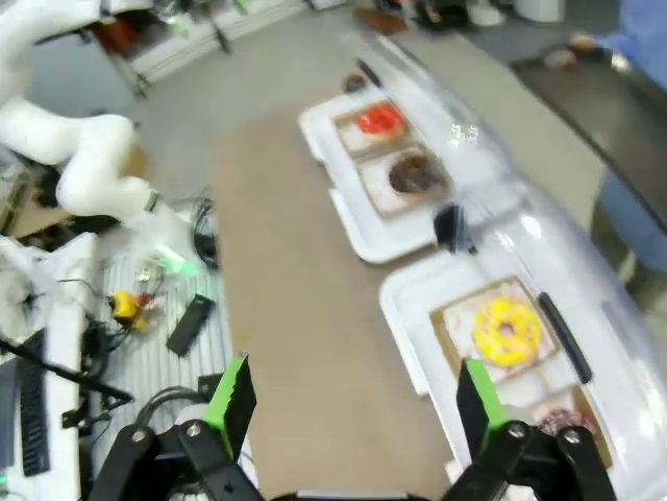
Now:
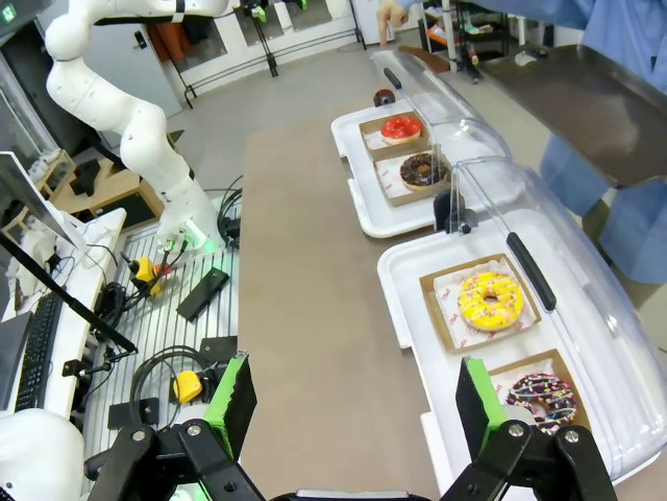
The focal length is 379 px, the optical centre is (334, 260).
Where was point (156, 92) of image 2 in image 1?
[106, 88]
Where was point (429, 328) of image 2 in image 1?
[444, 365]
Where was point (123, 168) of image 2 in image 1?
hidden
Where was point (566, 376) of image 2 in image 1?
[587, 410]
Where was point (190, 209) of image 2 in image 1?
[161, 234]
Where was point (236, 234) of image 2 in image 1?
[215, 252]
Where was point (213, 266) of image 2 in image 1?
[196, 292]
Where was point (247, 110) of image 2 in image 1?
[203, 92]
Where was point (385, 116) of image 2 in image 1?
[359, 107]
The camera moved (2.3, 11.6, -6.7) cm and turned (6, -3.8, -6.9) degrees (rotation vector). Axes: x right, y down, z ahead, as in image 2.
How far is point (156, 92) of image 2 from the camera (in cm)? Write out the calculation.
Same point in image 1: (106, 88)
Lens distortion: too large to triangulate
Depth by eye ≈ 355.3 cm
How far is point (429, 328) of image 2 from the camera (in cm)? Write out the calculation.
Same point in image 1: (444, 365)
Lens distortion: too large to triangulate
Depth by eye ≈ 53.0 cm
